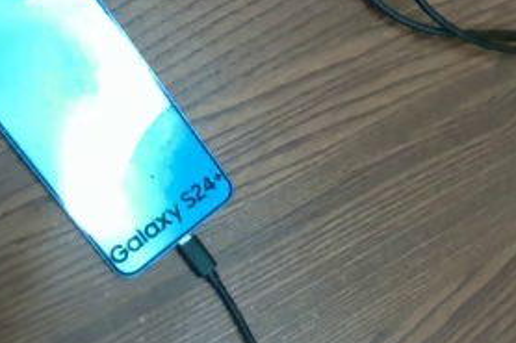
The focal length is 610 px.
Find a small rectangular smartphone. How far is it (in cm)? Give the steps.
Pixel: (21, 28)
Edge pixels: (16, 149), (139, 55)
Apparent size = √((139 − 16)² + (149 − 55)²) = 155 px
Actual size ≈ 7.4 cm
Distance from the camera = focal length × actual size / apparent size = 610 × 7.4 / 155 = 29.1 cm
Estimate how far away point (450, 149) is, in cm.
37.0
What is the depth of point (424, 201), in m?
0.365
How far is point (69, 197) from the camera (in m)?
0.291
